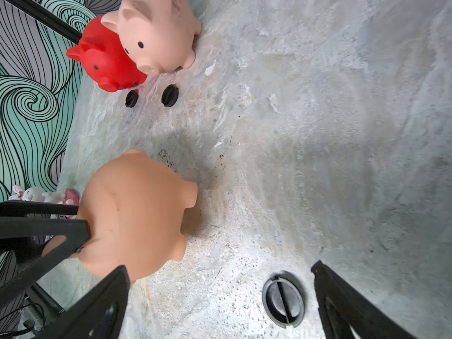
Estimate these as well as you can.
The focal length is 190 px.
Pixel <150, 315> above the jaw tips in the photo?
no
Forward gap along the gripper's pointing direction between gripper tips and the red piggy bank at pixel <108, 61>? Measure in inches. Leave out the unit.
11.5
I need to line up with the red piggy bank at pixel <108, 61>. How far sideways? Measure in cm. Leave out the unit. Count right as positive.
-18.4
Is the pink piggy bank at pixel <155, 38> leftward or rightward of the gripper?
left
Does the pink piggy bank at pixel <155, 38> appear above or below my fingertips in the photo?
above
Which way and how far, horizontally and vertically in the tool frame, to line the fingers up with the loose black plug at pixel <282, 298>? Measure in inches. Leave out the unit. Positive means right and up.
(2.2, -3.2)
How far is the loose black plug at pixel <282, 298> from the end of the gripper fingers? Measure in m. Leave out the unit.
0.106
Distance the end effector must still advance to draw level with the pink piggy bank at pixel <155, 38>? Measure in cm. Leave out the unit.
22.7
